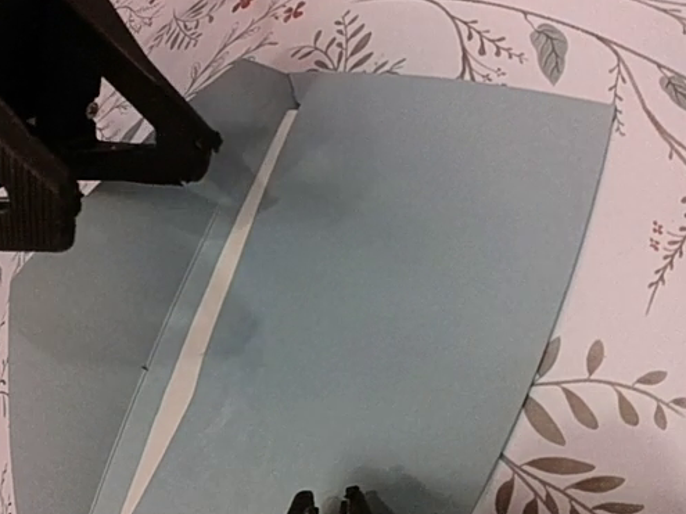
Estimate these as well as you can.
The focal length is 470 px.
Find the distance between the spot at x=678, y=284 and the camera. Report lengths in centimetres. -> 7.9
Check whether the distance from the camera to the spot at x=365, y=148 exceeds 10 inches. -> no
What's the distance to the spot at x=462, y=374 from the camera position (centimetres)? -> 9.5
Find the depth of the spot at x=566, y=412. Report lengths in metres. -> 0.083
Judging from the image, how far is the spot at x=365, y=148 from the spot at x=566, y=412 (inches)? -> 3.4
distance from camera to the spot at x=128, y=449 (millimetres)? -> 134
